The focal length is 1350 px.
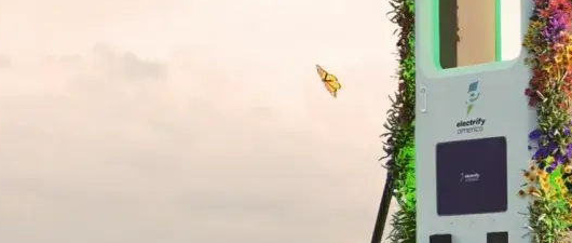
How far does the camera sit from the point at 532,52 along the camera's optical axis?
6.92 meters

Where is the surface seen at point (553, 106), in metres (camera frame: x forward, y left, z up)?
(6.82, -1.35, 0.08)

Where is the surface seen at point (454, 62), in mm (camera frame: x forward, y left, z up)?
(7505, -939, 330)

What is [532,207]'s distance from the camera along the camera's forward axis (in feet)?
22.4

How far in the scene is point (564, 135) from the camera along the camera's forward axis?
6835mm

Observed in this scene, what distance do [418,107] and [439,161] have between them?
1.12 ft

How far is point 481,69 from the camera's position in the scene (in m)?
7.17

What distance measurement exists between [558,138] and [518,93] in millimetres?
322

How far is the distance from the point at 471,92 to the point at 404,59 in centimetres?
59

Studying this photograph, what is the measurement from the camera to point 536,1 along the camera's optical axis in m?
6.94

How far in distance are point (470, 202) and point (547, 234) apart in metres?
0.54

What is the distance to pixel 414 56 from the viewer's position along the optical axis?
758cm

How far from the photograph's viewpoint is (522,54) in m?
6.98

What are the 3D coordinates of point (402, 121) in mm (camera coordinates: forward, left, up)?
(7615, -654, 0)

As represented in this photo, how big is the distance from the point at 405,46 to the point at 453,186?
91 centimetres

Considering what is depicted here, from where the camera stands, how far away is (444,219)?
7.29 metres

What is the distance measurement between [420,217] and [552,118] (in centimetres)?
102

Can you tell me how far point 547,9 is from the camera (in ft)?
22.7
